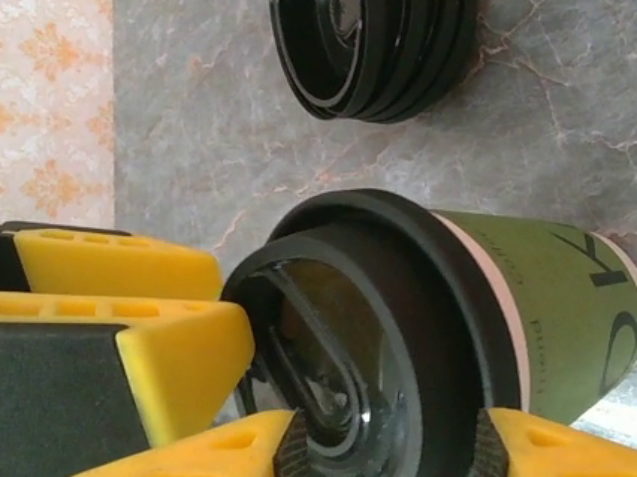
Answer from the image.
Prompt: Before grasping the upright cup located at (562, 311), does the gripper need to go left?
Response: no

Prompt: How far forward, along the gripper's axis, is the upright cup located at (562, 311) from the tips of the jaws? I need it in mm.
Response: That'd be 52 millimeters.

